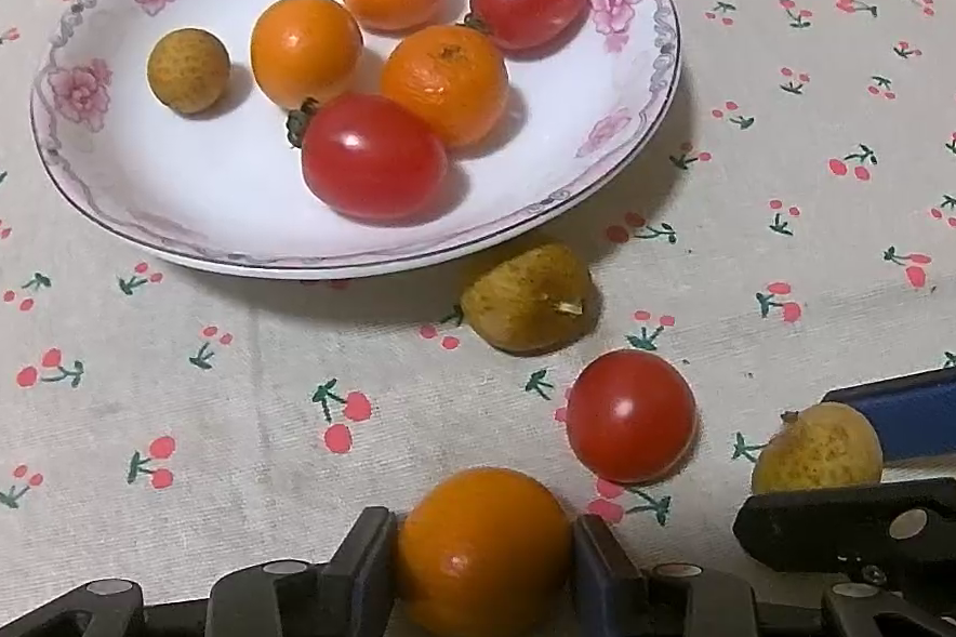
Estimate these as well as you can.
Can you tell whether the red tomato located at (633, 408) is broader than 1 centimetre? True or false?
True.
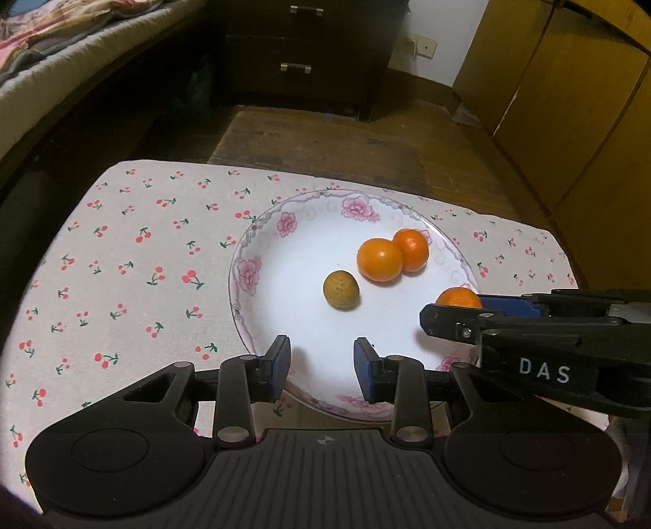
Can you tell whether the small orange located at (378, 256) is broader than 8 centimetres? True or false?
False.
